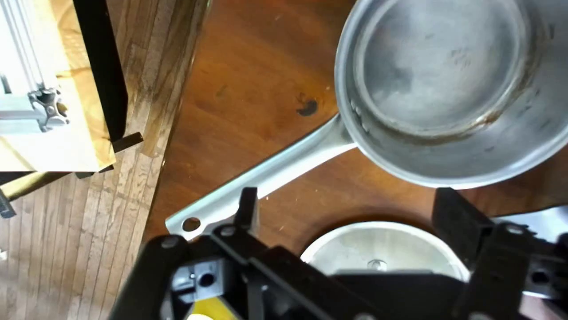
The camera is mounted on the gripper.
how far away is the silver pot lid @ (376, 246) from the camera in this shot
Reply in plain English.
The camera sees the silver pot lid @ (376, 246) at a depth of 33.9 centimetres.
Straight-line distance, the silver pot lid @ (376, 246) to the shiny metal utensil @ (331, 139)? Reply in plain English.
Taking depth into account, the silver pot lid @ (376, 246) and the shiny metal utensil @ (331, 139) are 16.4 centimetres apart.
